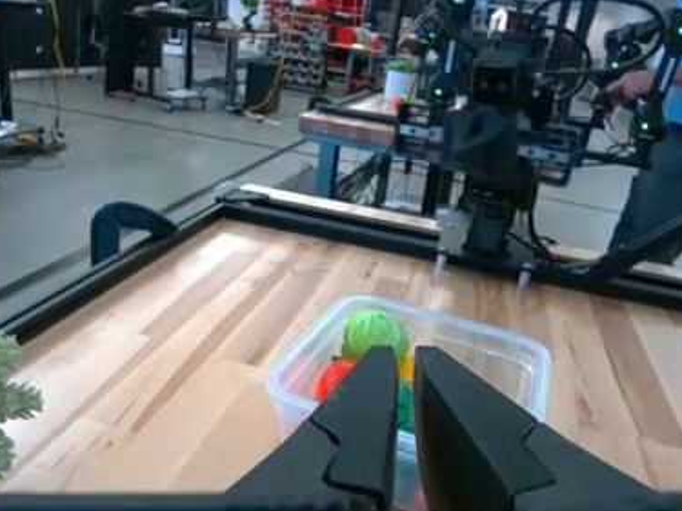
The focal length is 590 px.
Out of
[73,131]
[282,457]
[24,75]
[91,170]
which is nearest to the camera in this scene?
[282,457]

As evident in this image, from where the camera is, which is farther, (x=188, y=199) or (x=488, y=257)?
(x=188, y=199)

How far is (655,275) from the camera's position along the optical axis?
779 mm

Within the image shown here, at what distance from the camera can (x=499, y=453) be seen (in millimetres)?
65

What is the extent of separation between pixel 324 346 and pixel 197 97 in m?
5.20

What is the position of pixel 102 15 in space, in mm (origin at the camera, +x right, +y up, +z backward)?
(-1894, 1910, -4799)

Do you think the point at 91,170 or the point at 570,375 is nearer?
the point at 570,375

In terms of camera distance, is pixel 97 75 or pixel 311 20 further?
pixel 97 75

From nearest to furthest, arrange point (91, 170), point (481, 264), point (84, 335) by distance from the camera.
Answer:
point (84, 335), point (481, 264), point (91, 170)

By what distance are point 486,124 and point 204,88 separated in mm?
5089

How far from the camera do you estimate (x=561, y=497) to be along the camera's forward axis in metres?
0.06

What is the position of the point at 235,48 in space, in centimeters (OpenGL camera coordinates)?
(-89.2, 176.2, -510.0)

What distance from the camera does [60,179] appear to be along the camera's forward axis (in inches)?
140.27

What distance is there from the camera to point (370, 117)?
2008 mm

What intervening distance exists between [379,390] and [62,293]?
518mm

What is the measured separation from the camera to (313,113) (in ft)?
6.39

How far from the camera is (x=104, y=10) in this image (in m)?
4.80

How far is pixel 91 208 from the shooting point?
3.19 m

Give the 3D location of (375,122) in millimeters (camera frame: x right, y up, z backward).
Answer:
(116, 436, -1957)

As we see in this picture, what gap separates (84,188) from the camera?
11.372 feet

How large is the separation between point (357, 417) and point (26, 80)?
5.93 m

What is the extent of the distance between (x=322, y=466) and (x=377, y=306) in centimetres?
42.1

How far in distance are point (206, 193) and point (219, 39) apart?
2.13 metres
